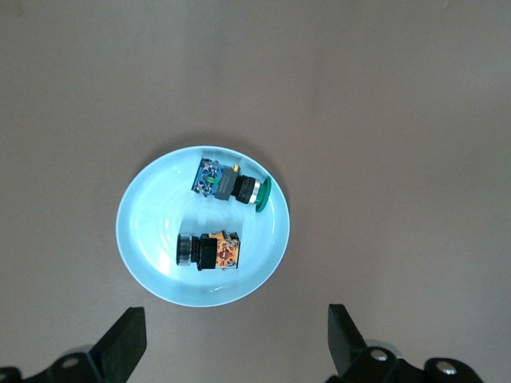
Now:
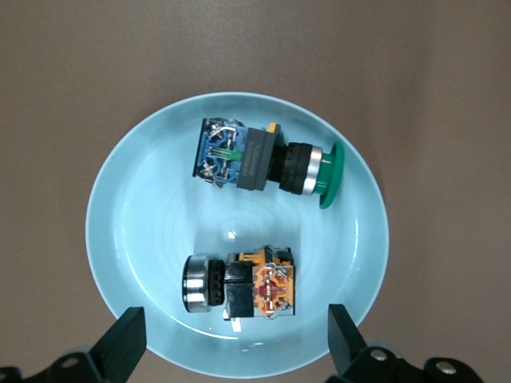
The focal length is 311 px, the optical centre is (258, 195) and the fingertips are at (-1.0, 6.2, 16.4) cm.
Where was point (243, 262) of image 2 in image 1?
[212, 238]
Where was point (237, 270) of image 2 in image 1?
[208, 242]
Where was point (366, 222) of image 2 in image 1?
[278, 221]
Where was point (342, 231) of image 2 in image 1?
[266, 225]
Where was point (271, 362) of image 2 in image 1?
[220, 298]
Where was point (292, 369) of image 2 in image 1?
[232, 300]
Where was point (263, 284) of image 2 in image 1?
[222, 250]
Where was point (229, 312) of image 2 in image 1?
[201, 266]
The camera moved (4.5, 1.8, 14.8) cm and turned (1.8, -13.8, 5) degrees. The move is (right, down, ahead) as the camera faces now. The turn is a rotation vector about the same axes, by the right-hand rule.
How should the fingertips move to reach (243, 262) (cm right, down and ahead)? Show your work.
In image 1: (212, 238)
Lens distortion: small
With the camera's turn undone = (212, 238) rotated by (-1.8, 13.8, -5) degrees = (292, 248)
Disparity in x = 292 - 243 = 49 px
Pixels from centre = 292 - 258 = 34 px
Depth = (focal length * move right - pixels from centre * move ahead) / disparity = (311 * 4.5 - 34 * 14.8) / 49 = (1399.5 - 503.2) / 49 = 896.3 / 49 = 18.3 cm
Right of the camera = (x - centre x) * depth / focal length = (243 - 258) * 18.3 / 311 = -0.9 cm
Down from the camera = (y - centre y) * depth / focal length = (262 - 195) * 18.3 / 311 = 3.9 cm
Offset = (right, down, depth) - fingertips = (-0.9, 3.9, 18.3) - (-1.0, 6.2, 16.4) = (0.1, -2.3, 1.9) cm
Is that point where the fingertips would close? no
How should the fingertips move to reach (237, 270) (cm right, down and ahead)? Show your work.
In image 1: (208, 242)
Lens distortion: small
With the camera's turn undone = (208, 242) rotated by (-1.8, 13.8, -5) degrees = (288, 253)
Disparity in x = 288 - 237 = 51 px
Pixels from centre = 288 - 258 = 30 px
Depth = (focal length * move right - pixels from centre * move ahead) / disparity = (311 * 4.5 - 30 * 14.8) / 51 = (1399.5 - 444) / 51 = 955.5 / 51 = 18.7 cm
Right of the camera = (x - centre x) * depth / focal length = (237 - 258) * 18.7 / 311 = -1.3 cm
Down from the camera = (y - centre y) * depth / focal length = (270 - 195) * 18.7 / 311 = 4.5 cm
Offset = (right, down, depth) - fingertips = (-1.3, 4.5, 18.7) - (-1.0, 6.2, 16.4) = (-0.3, -1.7, 2.3) cm
Is that point where the fingertips would close? no
